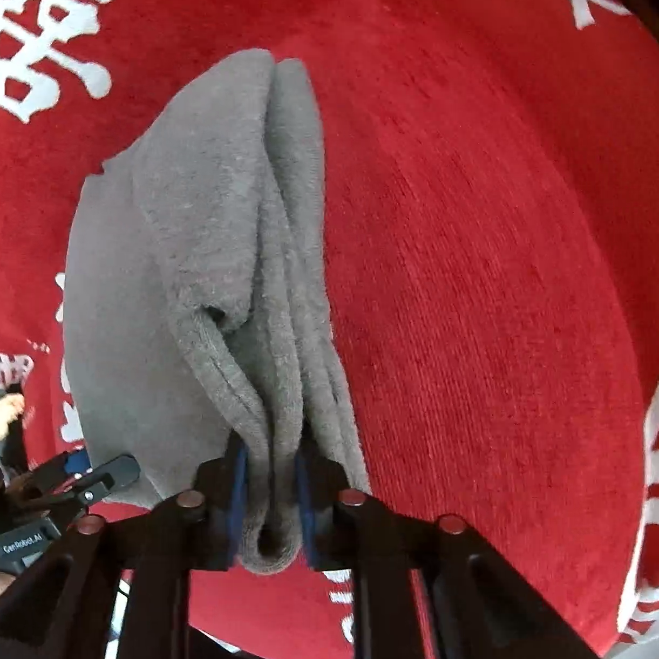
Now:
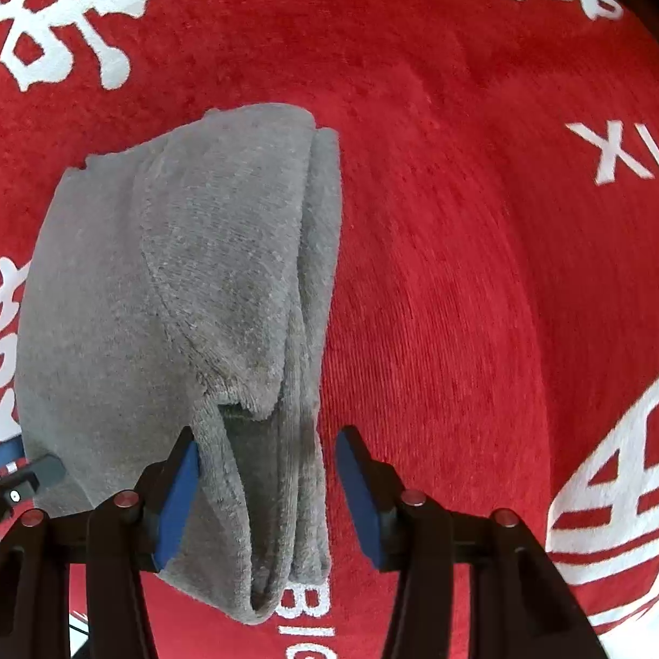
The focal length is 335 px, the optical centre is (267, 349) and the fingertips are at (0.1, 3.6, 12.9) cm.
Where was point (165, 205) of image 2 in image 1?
[150, 163]
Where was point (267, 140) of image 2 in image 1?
[223, 79]
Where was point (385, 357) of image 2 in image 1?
[394, 245]
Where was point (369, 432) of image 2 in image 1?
[392, 333]
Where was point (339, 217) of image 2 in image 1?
[319, 129]
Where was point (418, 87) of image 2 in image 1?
[374, 2]
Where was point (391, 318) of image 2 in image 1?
[392, 204]
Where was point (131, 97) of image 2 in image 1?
[122, 98]
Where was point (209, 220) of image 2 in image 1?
[180, 156]
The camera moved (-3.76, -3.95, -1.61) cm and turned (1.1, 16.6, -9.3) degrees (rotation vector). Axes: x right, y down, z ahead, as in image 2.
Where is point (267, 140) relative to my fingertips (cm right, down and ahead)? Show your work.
Match in image 1: (223, 79)
Lens distortion: large, but it has little effect on this depth
Corrected for the turn = (223, 79) rotated by (-1.1, -16.6, 9.3) degrees = (167, 61)
Disparity in x = 167 − 267 = -100 px
Pixels from centre = 167 − 267 = -100 px
Depth = (focal length × move right − pixels from centre × move ahead) / disparity = (335 × (-3.76) − (-100) × (-1.61)) / (-100) = (-1259.6 − 161) / (-100) = -1420.6 / (-100) = 14.2 cm
Right of the camera ≈ 0.0 cm
Down from the camera ≈ -10.3 cm
From the fingertips = (right, down, depth) − fingertips = (0.0, -10.3, 14.2) − (0.1, 3.6, 12.9) = (-0.1, -13.9, 1.3) cm
Would the fingertips close on that exact spot? no
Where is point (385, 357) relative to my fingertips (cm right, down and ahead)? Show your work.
Match in image 1: (394, 245)
Lens distortion: large, but it has little effect on this depth
Corrected for the turn = (394, 245) rotated by (-1.1, -16.6, 9.3) degrees = (305, 272)
Disparity in y = 272 − 357 = -85 px
Pixels from centre = 272 − 349 = -77 px
Depth = (focal length × move down − pixels from centre × move ahead) / disparity = (335 × (-3.95) − (-77) × (-1.61)) / (-85) = (-1323.25 − 123.97) / (-85) = -1447.22 / (-85) = 17.0 cm
Right of the camera ≈ 6.2 cm
Down from the camera ≈ 0.4 cm
From the fingertips = (right, down, depth) − fingertips = (6.2, 0.4, 17.0) − (0.1, 3.6, 12.9) = (6.1, -3.2, 4.1) cm
Would the fingertips close on that exact spot? no
